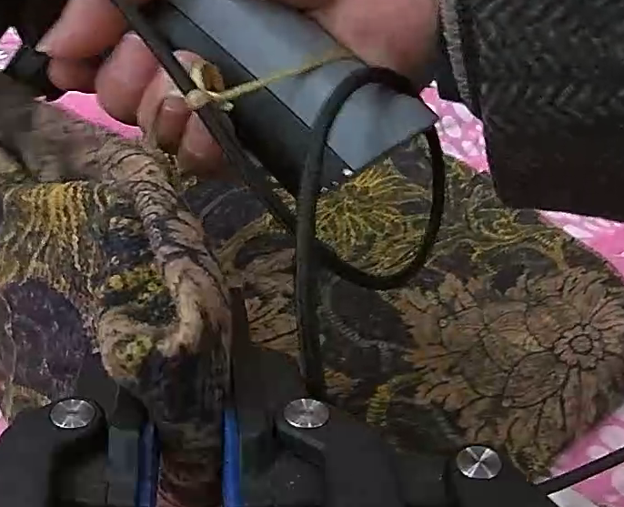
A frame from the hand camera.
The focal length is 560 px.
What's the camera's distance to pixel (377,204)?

Around 362 mm

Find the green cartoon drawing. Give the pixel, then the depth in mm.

I can't tell, because I don't see any green cartoon drawing.

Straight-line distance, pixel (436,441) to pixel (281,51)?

Around 176 mm

